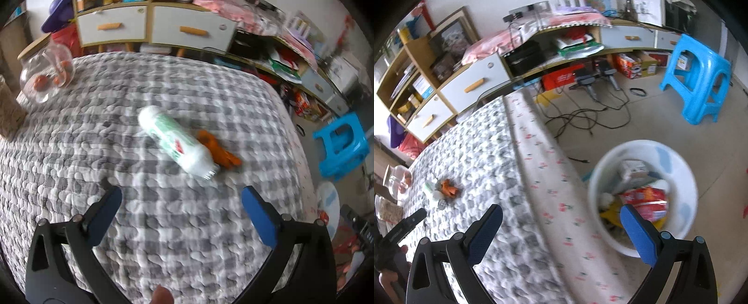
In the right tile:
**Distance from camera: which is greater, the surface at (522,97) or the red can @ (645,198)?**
The surface at (522,97)

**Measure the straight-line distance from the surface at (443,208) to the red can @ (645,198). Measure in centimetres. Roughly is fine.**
About 41 centimetres

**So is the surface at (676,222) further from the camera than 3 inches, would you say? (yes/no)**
Yes

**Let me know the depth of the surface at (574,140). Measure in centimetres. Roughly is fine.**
About 62 centimetres

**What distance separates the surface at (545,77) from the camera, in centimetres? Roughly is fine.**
About 74 centimetres

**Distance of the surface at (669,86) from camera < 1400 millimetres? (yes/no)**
Yes

